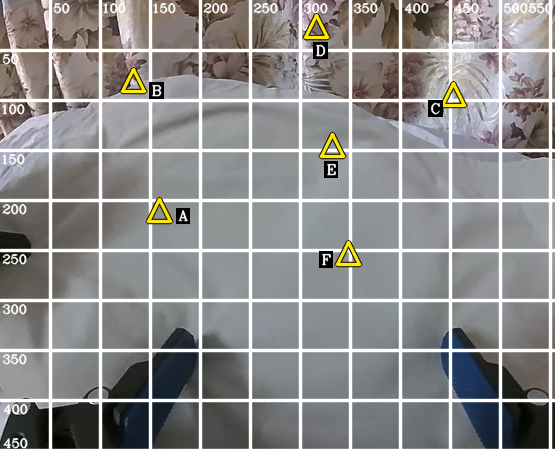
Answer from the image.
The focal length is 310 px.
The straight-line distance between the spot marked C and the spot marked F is 13.9in.
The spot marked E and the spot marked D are 9.2in apart.
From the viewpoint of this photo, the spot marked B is 14.8in away.
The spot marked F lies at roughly 5.2in from the camera.
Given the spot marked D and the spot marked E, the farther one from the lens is the spot marked D.
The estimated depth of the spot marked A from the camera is 6.4in.
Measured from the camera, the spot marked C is 13.7in away.
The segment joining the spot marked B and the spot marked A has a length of 12.8in.
